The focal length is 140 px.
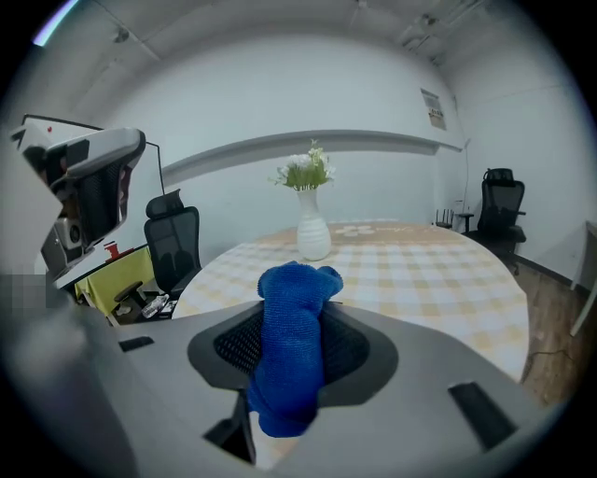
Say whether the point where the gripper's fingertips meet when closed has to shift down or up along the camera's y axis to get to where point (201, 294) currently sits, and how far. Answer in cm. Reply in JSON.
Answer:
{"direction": "down", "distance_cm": 10.2}

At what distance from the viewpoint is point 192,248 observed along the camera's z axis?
80.5 cm

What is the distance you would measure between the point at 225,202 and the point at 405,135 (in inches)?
79.01

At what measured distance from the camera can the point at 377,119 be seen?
1015 millimetres

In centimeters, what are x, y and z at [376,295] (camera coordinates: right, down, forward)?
(14.8, 11.2, 23.1)

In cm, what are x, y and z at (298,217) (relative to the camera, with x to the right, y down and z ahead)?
(1.5, -17.9, 135.5)

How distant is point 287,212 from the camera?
1.339 meters

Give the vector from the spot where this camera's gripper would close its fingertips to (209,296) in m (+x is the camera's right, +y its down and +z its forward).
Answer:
(-0.214, 0.100, 0.197)

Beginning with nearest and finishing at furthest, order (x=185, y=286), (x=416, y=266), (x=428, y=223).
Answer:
(x=416, y=266) → (x=185, y=286) → (x=428, y=223)

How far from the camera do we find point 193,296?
30.4cm

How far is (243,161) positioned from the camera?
1186mm

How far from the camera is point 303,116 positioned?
0.980 m

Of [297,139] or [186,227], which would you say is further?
[297,139]

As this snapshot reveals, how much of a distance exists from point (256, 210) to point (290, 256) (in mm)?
966

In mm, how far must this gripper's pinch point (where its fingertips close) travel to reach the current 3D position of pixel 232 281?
320

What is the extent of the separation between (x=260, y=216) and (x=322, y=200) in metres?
0.618

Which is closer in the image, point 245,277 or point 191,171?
point 245,277

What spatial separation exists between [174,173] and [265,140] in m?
1.017

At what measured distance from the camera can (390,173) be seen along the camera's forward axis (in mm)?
1316

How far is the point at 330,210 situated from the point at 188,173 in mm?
1497

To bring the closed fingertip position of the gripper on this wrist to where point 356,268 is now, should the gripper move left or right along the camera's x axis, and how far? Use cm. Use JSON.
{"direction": "right", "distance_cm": 15.6}

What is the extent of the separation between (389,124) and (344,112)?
0.495 metres

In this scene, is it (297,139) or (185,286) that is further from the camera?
(297,139)

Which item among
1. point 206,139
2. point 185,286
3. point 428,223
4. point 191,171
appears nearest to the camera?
point 185,286

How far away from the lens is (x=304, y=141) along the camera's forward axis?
1.185 meters

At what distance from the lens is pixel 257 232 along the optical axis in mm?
1360

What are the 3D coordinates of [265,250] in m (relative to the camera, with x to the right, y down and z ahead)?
(-0.133, 0.063, 0.572)
